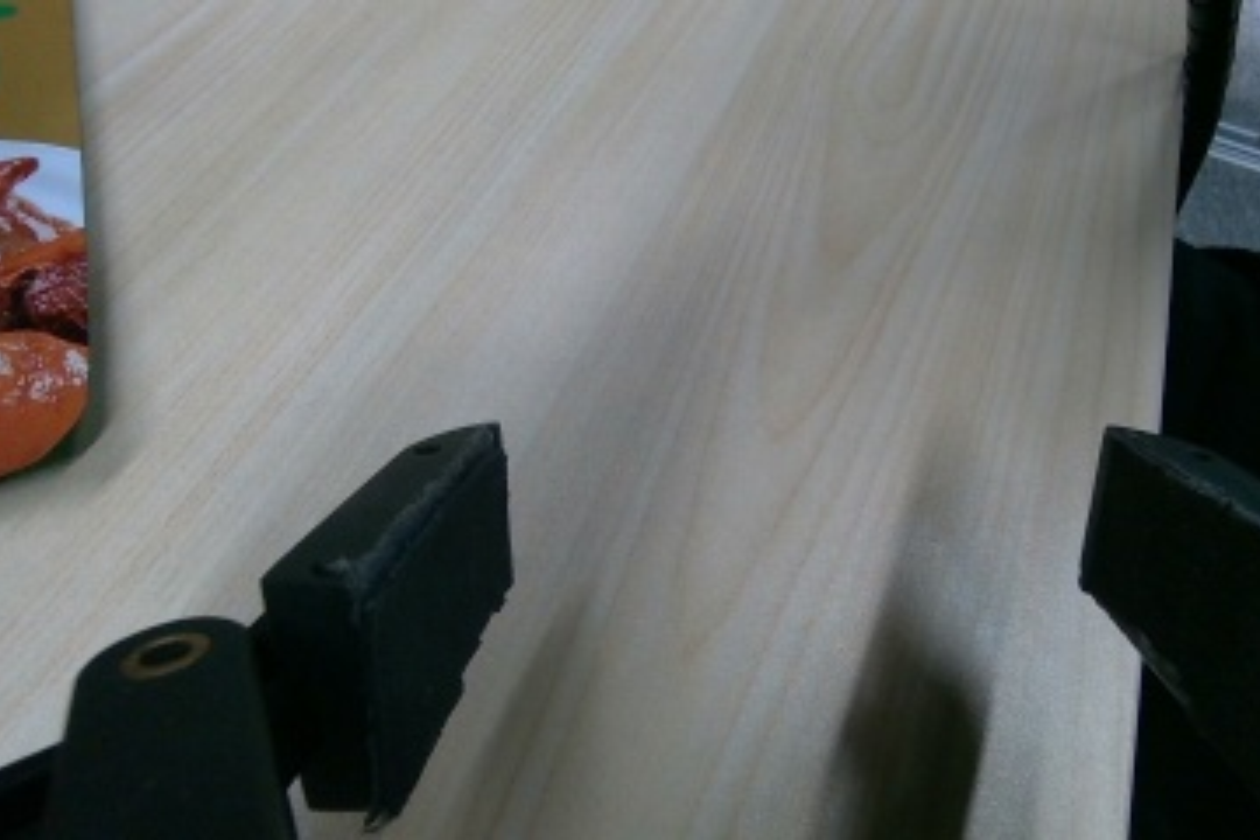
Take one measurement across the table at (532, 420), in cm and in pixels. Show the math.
Physical span ≈ 19.2 cm
Endpoints: (92, 420), (1156, 420)
Apparent span = 1156 − 92 = 1064 px
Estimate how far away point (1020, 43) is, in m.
0.20
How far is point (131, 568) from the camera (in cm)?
11.5
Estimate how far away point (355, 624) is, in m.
0.06
